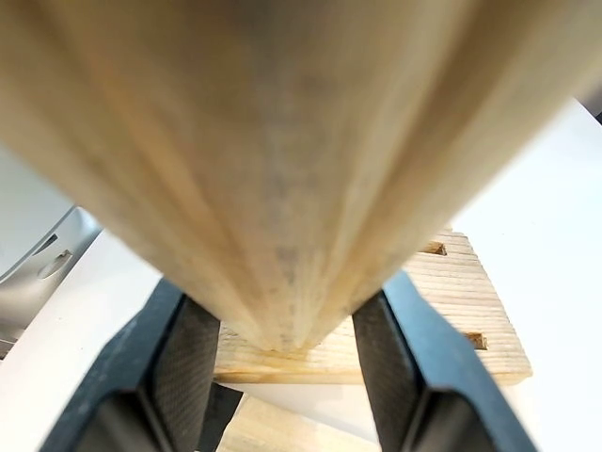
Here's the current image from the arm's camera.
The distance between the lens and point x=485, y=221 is 28.5 centimetres.
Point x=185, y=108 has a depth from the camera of 3.8 centimetres.
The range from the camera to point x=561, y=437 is 17.6 centimetres.
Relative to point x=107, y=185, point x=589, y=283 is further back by 20.8 centimetres.
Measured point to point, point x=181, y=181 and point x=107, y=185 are 1.2 centimetres apart.
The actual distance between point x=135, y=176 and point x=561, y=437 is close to 26.9 centimetres.
